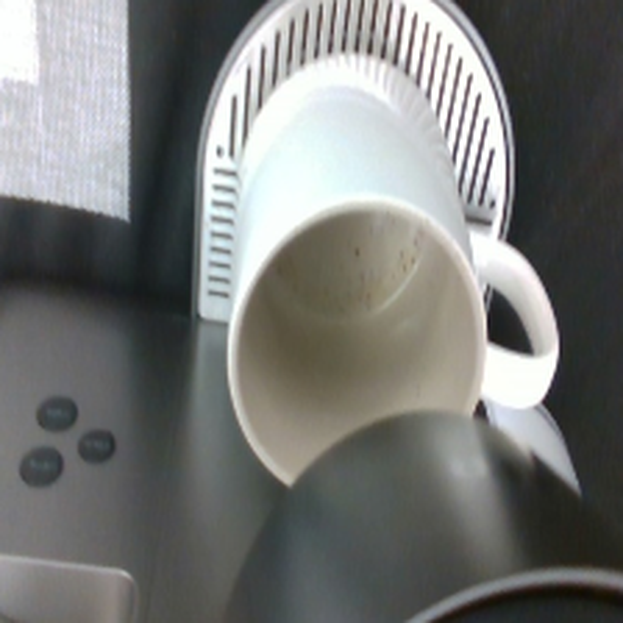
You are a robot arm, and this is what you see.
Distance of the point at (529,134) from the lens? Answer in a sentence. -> The range from the camera to the point at (529,134) is 33.6 cm.
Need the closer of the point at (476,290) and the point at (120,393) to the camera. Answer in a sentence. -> Between the point at (476,290) and the point at (120,393), the one closer to the camera is the point at (476,290).
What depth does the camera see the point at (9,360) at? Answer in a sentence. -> Along the camera's viewing axis, the point at (9,360) is 31.1 cm out.
